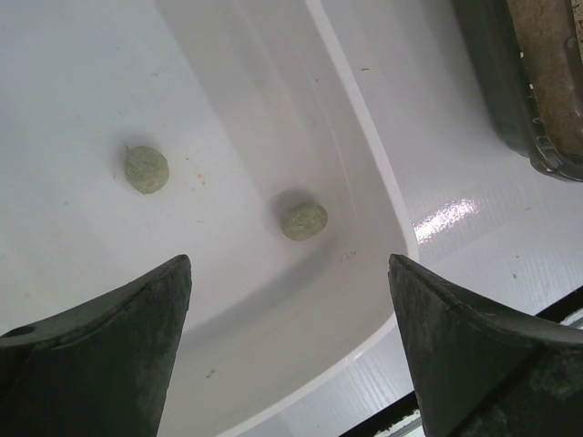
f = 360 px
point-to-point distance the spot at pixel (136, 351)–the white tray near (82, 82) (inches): 8.6
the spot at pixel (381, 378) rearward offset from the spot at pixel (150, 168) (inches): 3.7
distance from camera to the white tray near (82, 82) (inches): 9.4
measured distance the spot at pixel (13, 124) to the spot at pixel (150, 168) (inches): 3.8
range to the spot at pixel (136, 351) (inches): 3.8
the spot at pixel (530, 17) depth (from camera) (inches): 8.5
